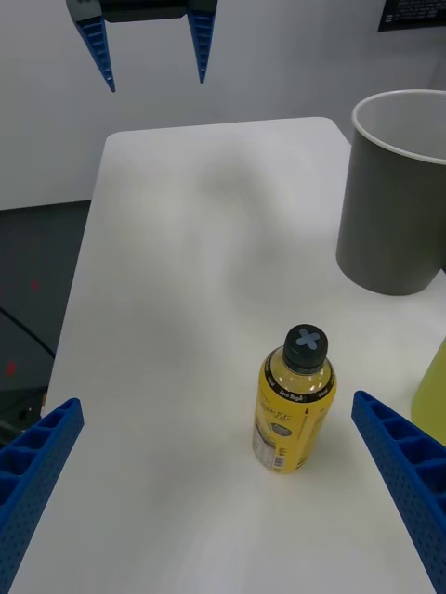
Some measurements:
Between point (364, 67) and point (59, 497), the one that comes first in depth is point (59, 497).
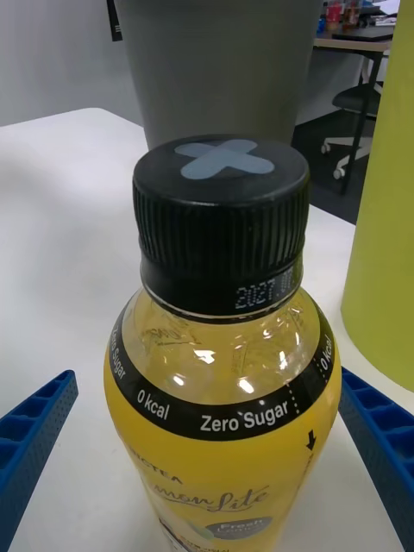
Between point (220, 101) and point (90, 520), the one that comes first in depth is point (90, 520).
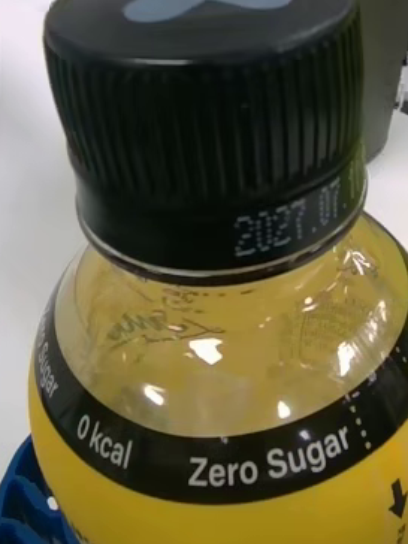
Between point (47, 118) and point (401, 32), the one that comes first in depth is point (401, 32).
